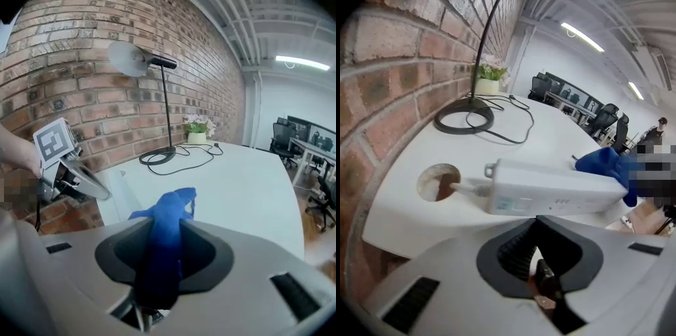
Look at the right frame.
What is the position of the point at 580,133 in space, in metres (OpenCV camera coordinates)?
(0.318, -0.162, 0.386)

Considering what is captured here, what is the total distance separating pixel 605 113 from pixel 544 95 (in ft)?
6.087

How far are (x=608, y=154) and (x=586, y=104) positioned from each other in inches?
179.00

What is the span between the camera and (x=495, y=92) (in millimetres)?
479

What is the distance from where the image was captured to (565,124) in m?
0.423

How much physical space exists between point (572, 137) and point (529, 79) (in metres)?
3.579

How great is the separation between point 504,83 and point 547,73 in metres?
3.422

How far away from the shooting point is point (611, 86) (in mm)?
2099

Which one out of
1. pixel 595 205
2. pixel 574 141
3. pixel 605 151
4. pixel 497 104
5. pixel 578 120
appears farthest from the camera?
pixel 578 120

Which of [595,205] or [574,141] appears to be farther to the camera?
[574,141]

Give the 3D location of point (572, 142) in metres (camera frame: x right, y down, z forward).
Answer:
(0.207, -0.084, 0.290)

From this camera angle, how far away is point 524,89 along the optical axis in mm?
2895

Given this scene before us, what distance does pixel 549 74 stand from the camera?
2.441m

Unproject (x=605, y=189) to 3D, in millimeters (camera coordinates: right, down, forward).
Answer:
(121, 29, 95)

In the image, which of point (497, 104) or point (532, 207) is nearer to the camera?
point (532, 207)

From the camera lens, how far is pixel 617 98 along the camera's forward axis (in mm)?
2297

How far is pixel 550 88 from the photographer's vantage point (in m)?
2.319

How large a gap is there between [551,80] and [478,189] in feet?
11.167

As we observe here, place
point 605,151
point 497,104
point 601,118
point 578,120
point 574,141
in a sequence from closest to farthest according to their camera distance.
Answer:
point 605,151
point 574,141
point 497,104
point 601,118
point 578,120

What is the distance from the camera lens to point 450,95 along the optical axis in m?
0.294

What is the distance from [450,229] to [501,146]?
153 millimetres

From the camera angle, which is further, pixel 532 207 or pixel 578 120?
pixel 578 120

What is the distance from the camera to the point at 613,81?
1.915 metres
